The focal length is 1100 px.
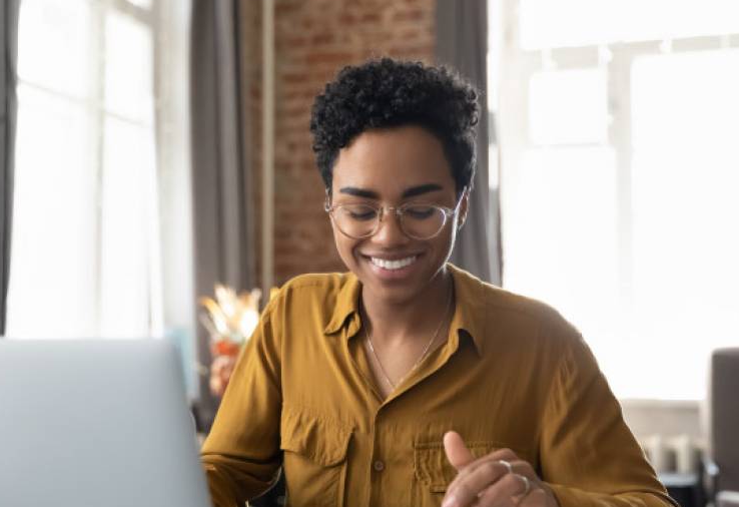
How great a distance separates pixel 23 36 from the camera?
380 cm

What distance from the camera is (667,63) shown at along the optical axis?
16.2ft

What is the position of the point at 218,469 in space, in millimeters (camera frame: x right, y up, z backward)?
(-221, -316, -1594)

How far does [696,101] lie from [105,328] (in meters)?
2.72

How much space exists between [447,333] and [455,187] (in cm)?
22

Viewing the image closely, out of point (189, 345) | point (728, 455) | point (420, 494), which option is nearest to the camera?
point (420, 494)

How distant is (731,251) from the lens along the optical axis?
480 centimetres

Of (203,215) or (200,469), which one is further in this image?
(203,215)

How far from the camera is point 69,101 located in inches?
161

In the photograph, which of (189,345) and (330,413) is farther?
(189,345)

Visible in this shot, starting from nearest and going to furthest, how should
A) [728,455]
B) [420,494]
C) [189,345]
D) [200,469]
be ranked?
1. [200,469]
2. [420,494]
3. [728,455]
4. [189,345]

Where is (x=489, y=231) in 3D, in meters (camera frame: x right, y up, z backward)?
(0.52, 0.09, -4.82)

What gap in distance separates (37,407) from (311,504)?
0.69m

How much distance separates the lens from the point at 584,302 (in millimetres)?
4957

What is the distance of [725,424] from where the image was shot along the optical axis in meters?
3.55

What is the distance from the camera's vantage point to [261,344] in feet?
5.66

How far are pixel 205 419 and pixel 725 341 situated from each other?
2.25 m

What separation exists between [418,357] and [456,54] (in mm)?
3463

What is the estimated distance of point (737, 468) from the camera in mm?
3505

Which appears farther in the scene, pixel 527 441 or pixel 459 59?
pixel 459 59

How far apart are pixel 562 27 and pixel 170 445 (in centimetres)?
447

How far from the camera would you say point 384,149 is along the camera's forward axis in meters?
1.59

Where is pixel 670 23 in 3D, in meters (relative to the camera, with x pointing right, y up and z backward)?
(1.33, 1.02, -4.94)
